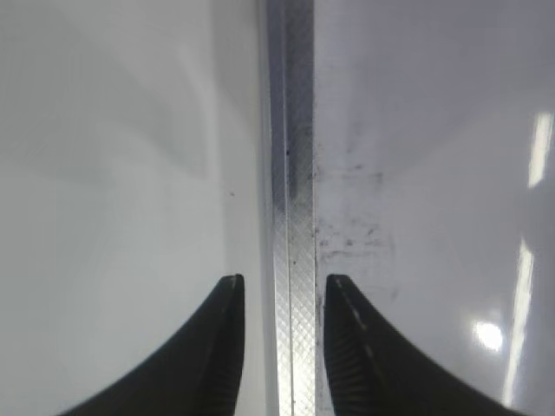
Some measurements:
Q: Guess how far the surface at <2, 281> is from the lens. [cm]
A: It's about 14.9 cm away.
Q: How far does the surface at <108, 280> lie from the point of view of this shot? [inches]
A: I'd say 6.1 in.
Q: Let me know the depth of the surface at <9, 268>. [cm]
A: It's about 14.8 cm away.
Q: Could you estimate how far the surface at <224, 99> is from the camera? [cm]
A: I'd say 14.8 cm.
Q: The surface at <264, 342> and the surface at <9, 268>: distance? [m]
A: Somewhere around 0.097 m.
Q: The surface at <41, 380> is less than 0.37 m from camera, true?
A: yes
